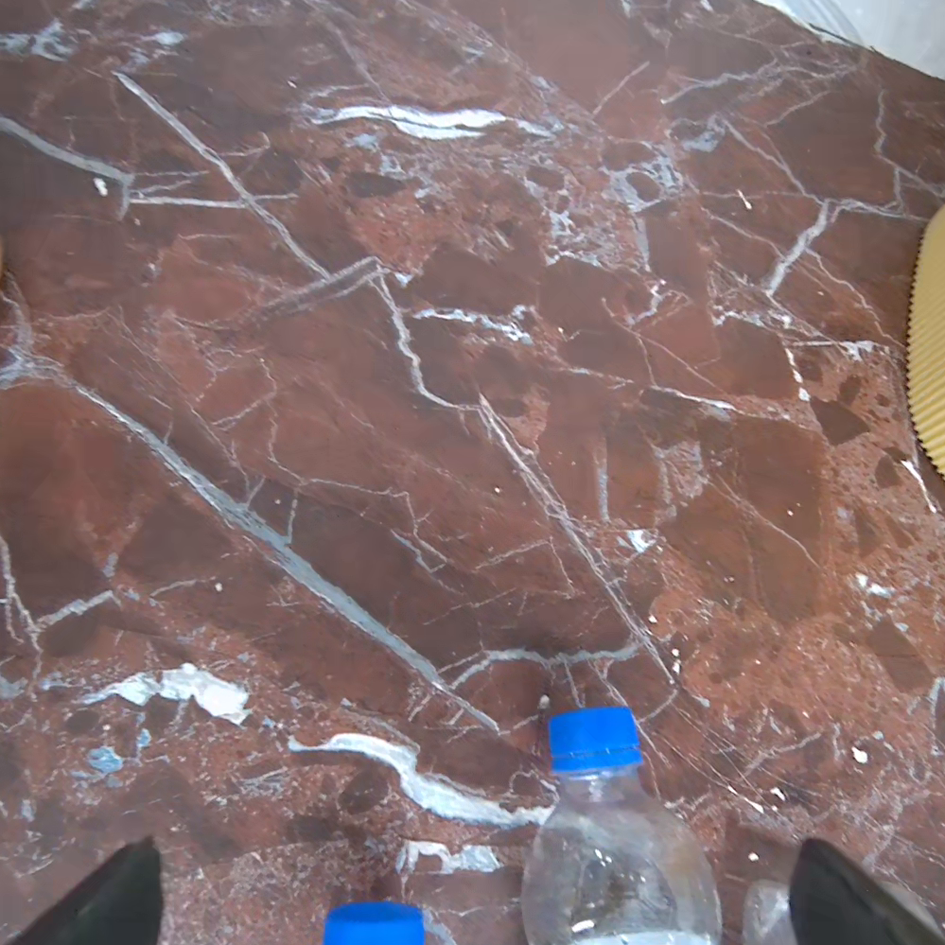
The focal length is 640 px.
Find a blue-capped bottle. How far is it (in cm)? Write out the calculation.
Position in the image: (619, 886)
Opposite edges: (524, 919), (716, 891)
Span in the image = sqrt((716 - 524)^2 + (919 - 891)^2) = 194 px
Real span: about 5.9 cm
Depth = focal length * real span / span in the image = 640 * 5.9 / 194 = 19.5 cm
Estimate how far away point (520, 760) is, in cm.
24.3
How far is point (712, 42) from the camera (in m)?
0.386
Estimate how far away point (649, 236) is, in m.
0.331
